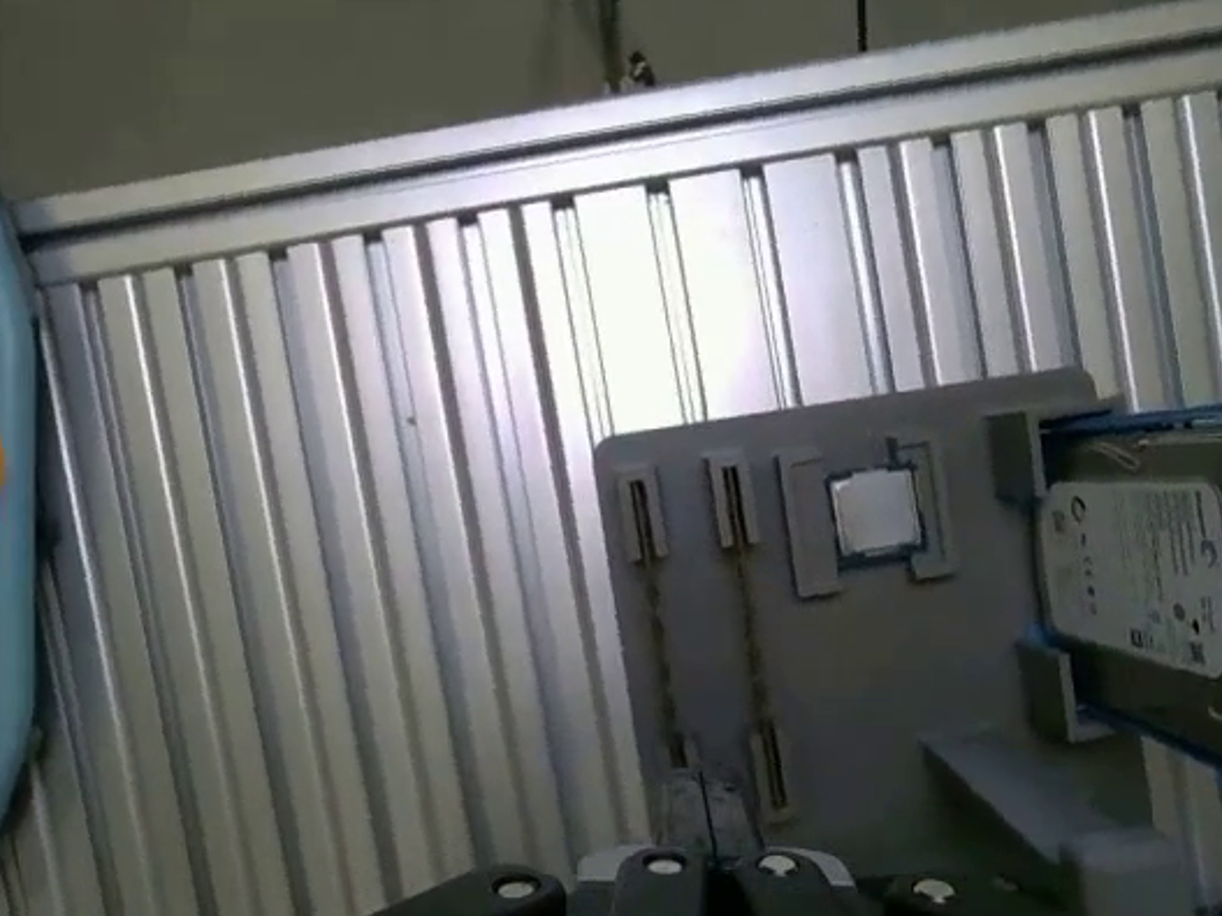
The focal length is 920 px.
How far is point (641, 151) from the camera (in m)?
0.370
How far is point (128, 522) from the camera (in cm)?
37.8
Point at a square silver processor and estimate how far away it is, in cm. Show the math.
Pixel: (877, 520)
Edge pixels: (869, 472), (882, 554)
Size in the image = sqrt((882 - 869)^2 + (554 - 472)^2) = 83 px
Physical size: about 3.3 cm
Depth = focal length * physical size / size in the image = 920 * 3.3 / 83 = 36.6 cm
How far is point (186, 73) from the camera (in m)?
1.054
